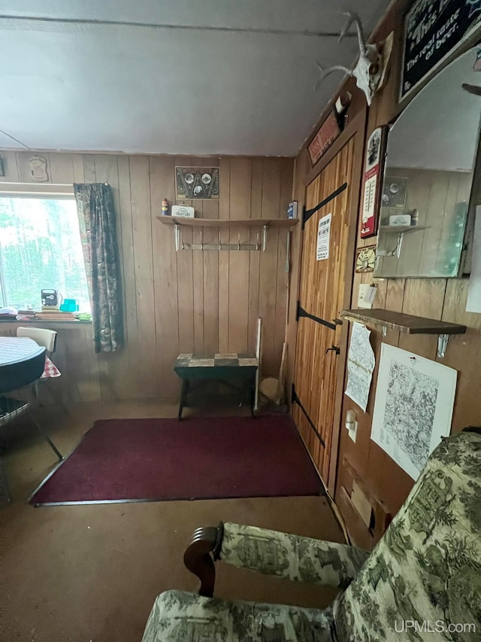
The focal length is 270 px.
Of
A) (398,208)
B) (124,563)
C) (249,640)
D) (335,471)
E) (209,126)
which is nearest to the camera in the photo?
(249,640)

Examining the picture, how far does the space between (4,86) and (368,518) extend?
3136mm

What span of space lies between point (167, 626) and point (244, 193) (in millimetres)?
2871

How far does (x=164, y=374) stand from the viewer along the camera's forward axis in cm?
295

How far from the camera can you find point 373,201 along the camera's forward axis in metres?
1.20

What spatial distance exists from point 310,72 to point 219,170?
1.30m

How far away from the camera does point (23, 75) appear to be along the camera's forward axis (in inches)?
60.9

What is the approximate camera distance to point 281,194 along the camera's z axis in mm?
2703

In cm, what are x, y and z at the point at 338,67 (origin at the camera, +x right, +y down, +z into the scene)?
(46, -119, 126)

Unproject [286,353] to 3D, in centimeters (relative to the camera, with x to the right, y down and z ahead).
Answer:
(49, 35, 288)

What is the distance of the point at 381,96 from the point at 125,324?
8.76 feet

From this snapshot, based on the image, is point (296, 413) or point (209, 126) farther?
point (296, 413)

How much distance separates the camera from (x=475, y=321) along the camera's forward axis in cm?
75

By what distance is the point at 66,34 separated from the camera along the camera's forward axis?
4.20 ft

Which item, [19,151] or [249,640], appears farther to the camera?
[19,151]

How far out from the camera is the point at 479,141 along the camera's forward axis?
2.37ft

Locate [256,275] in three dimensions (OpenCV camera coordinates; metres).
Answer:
(0.17, -0.47, 2.81)

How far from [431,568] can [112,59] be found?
2.36 m

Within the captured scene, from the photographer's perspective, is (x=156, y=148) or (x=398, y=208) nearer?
(x=398, y=208)

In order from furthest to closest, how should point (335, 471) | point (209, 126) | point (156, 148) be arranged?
point (156, 148) → point (209, 126) → point (335, 471)

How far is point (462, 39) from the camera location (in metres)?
0.78

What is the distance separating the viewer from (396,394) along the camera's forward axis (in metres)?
1.07

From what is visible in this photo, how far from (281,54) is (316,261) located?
1.19 m
